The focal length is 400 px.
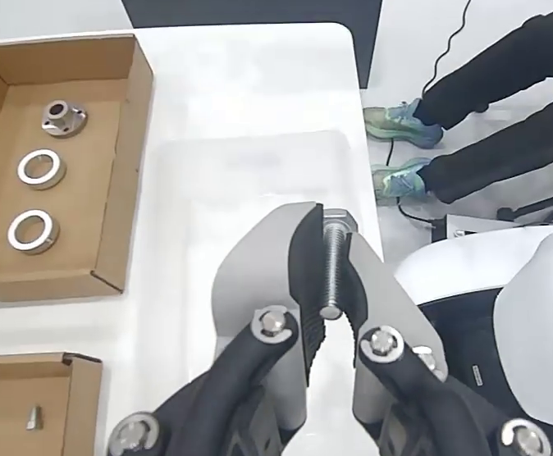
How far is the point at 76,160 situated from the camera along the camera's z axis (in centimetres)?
52.3

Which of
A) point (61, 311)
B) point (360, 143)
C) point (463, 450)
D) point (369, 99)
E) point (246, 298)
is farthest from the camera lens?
point (369, 99)

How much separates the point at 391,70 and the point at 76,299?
146.0cm

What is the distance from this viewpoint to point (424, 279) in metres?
0.795

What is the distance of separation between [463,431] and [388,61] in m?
1.698

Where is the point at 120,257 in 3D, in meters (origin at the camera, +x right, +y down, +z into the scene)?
(-0.166, 0.031, 0.439)

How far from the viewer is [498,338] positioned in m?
0.420

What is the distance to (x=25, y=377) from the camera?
41.2cm

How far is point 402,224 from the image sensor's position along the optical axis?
1271mm

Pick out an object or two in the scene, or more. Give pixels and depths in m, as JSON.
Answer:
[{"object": "threaded bolt", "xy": [334, 274], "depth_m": 0.122}, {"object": "flanged hub", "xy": [61, 120], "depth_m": 0.527}, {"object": "white bench", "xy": [245, 74], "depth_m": 0.568}]

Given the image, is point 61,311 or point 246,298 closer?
point 246,298

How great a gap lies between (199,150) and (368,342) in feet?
1.182

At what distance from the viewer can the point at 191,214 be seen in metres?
0.478

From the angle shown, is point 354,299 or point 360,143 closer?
point 354,299

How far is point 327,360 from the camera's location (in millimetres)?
393

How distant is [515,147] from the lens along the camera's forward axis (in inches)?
35.48

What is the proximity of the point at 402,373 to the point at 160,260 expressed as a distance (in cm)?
41.0

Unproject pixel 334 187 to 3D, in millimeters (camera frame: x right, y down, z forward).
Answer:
(71, -50, 479)
